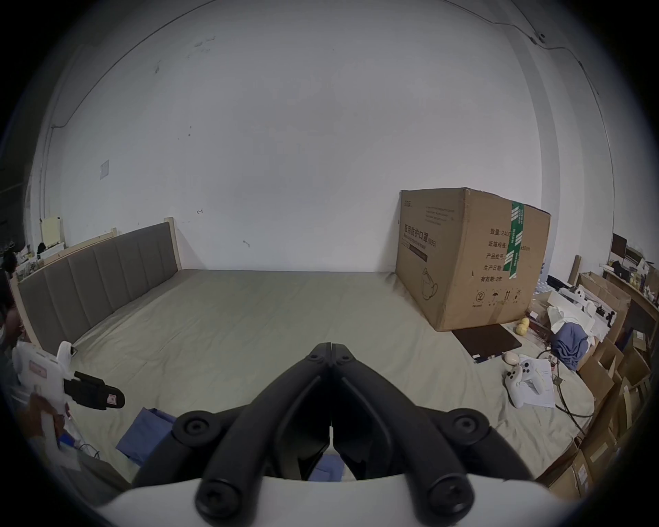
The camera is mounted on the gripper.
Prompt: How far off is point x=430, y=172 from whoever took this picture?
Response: around 97.7cm

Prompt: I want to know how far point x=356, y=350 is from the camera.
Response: around 53.9cm

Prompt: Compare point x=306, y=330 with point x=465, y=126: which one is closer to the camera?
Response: point x=306, y=330

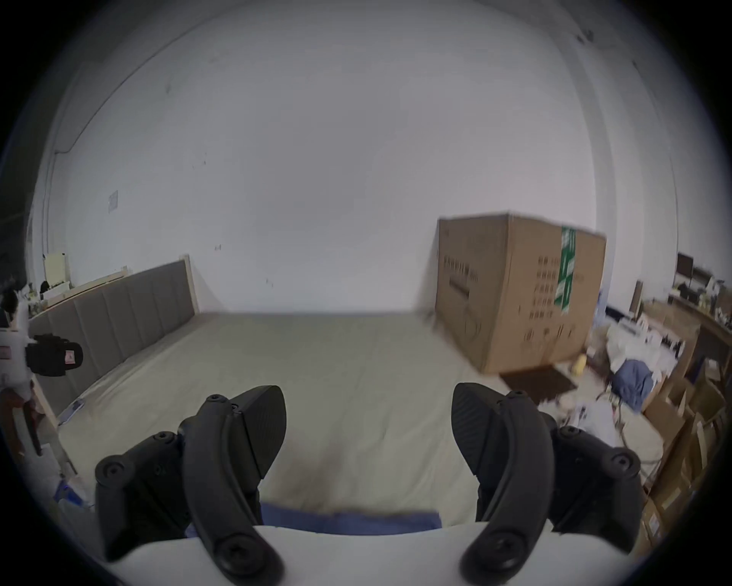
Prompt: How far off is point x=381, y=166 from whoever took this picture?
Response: around 96.7cm

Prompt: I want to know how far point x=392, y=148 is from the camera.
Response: around 93.5cm

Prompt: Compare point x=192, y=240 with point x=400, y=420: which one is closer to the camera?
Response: point x=400, y=420

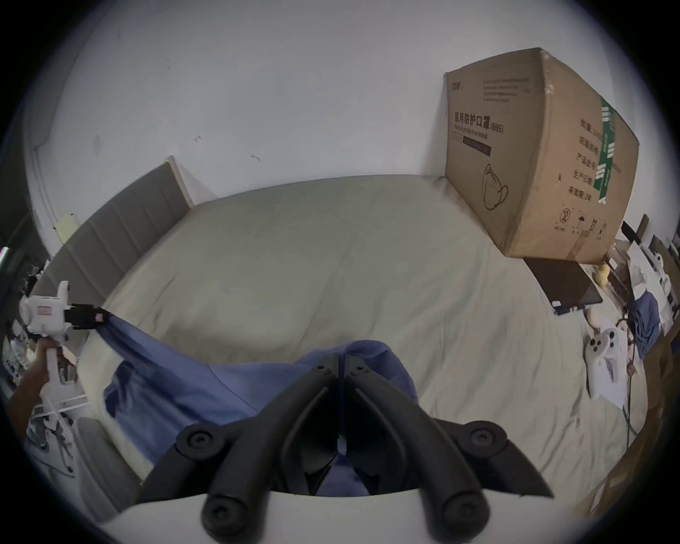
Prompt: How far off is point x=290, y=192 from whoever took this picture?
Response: around 81.7cm

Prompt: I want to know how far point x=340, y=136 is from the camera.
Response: around 76.3cm

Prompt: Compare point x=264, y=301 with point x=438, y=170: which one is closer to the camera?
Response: point x=264, y=301

